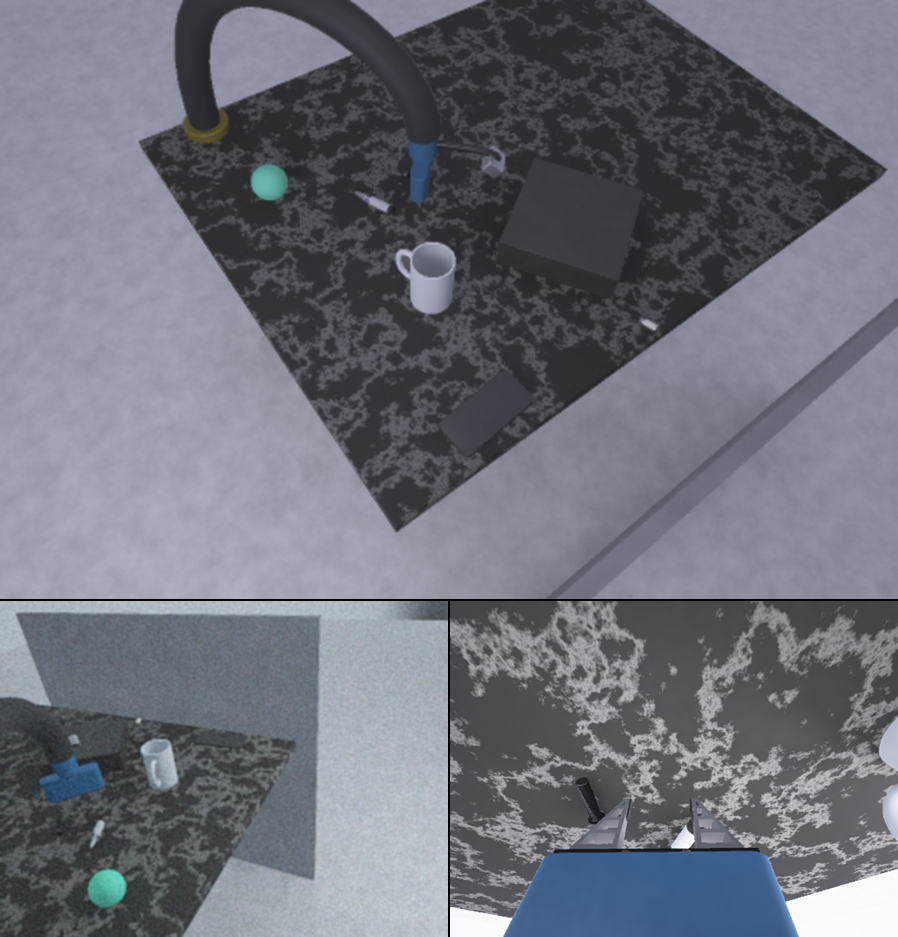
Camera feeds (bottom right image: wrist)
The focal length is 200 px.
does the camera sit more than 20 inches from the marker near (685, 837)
No.
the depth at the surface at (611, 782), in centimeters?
I'd say 17.3 centimeters.
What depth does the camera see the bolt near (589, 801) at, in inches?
The camera is 6.7 inches from the bolt near (589, 801).
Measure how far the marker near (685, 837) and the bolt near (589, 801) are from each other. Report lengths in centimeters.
That's roughly 10.0 centimeters.
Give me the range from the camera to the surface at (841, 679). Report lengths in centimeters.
Estimated at 12.5 centimeters.
